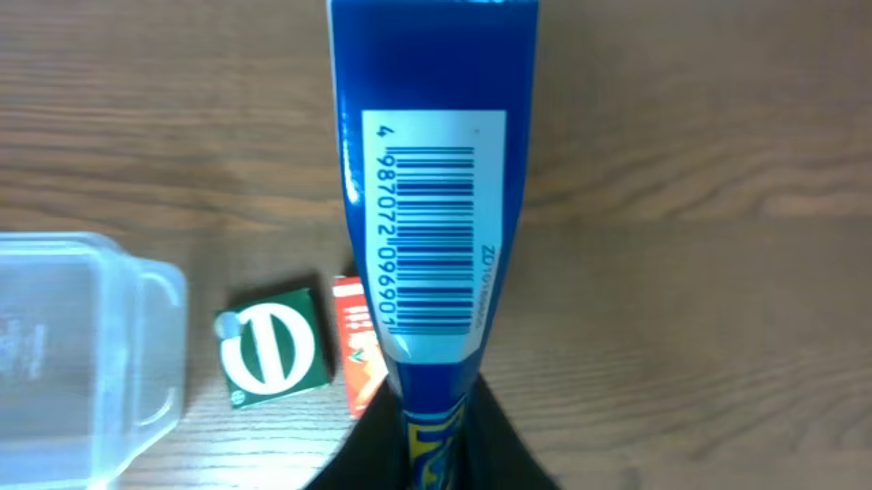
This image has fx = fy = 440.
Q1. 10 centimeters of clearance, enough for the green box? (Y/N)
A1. Y.

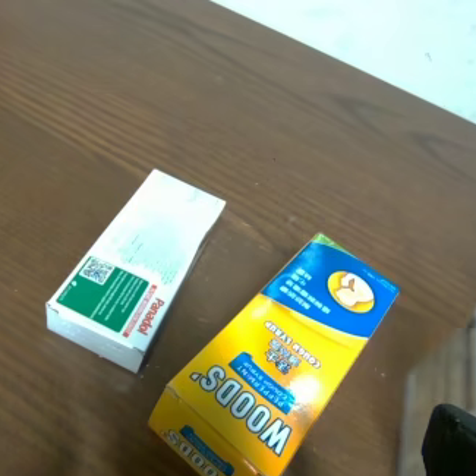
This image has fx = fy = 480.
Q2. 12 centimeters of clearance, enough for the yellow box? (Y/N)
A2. Y.

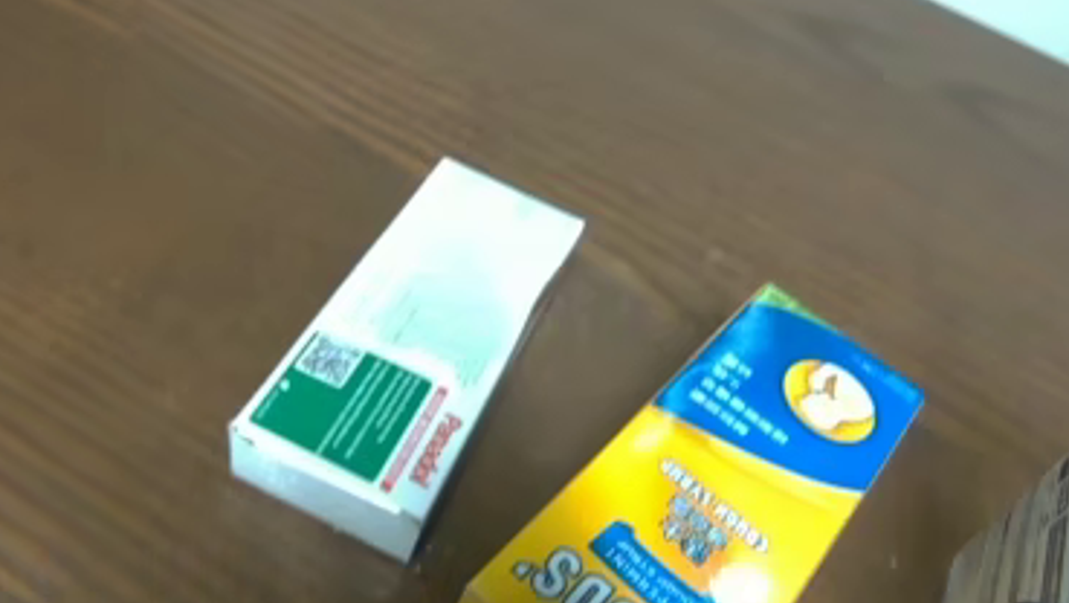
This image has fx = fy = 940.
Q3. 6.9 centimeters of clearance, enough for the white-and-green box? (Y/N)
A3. Y.

